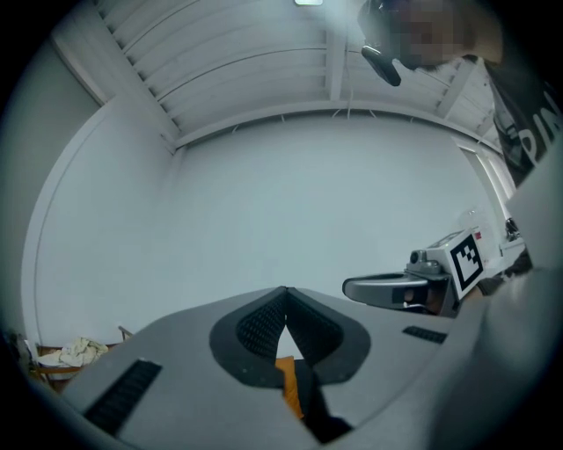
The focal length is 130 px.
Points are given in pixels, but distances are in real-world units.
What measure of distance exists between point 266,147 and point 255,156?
14.0 centimetres

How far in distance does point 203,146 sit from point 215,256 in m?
1.289

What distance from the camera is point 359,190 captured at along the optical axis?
86.1 centimetres

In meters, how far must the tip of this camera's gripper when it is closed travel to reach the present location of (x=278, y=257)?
0.690

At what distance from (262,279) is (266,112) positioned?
1.465 metres

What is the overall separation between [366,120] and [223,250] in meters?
1.894

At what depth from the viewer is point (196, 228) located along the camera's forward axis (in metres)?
0.920

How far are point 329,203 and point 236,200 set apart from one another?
66.8 cm

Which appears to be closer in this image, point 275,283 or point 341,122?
point 275,283

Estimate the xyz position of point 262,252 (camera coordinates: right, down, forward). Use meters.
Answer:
(-0.127, 0.177, 0.804)

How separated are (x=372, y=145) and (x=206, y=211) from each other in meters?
1.560

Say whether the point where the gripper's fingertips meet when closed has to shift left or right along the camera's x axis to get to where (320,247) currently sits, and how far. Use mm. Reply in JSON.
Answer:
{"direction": "right", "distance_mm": 216}

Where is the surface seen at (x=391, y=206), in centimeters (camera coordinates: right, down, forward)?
(77.6, -13.0, 79.2)

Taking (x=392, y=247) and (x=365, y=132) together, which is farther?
(x=365, y=132)

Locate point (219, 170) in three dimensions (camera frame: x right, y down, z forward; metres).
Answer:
(-0.578, -0.493, 1.091)

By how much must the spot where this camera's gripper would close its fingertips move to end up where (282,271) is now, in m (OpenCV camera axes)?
(-0.010, 0.223, 0.643)

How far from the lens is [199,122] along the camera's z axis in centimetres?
115.7

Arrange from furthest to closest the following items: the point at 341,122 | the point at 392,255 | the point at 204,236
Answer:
the point at 341,122, the point at 204,236, the point at 392,255

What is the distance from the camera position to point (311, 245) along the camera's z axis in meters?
0.782

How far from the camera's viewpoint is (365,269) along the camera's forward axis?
2.282ft

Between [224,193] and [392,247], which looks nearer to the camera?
[392,247]

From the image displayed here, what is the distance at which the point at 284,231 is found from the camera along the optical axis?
0.830m

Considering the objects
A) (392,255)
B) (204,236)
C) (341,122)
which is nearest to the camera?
(392,255)

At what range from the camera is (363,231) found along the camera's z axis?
0.767 m

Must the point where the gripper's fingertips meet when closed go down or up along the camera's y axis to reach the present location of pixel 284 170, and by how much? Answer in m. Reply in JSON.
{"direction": "up", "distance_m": 0.476}

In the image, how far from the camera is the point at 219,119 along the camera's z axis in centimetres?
109.5

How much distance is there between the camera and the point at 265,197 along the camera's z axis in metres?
0.930
